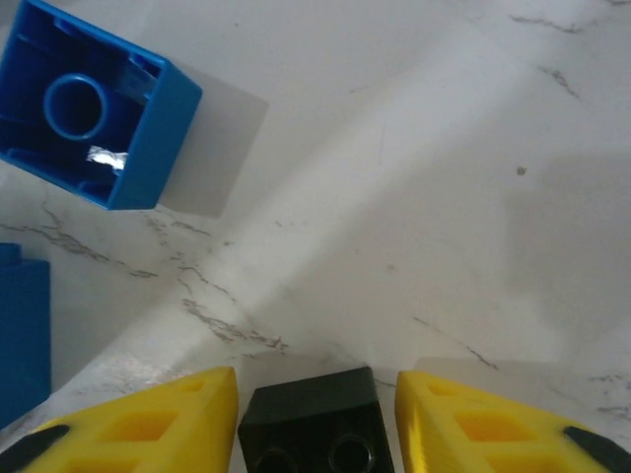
What depth would a depth sensor at the camera report for pixel 58,140?

~0.091 m

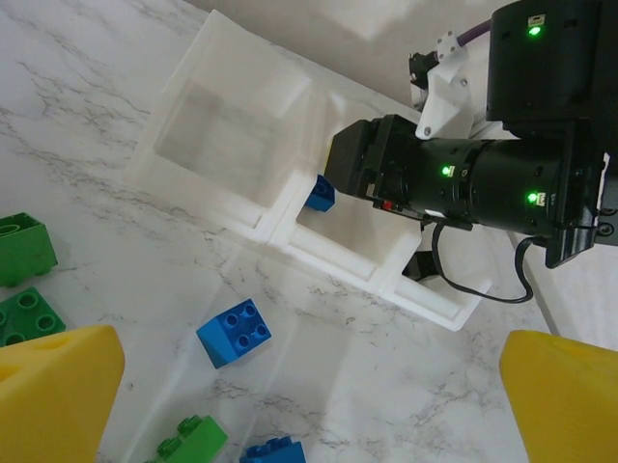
What depth would a depth sensor at the camera report for pixel 537,19?

~0.183 m

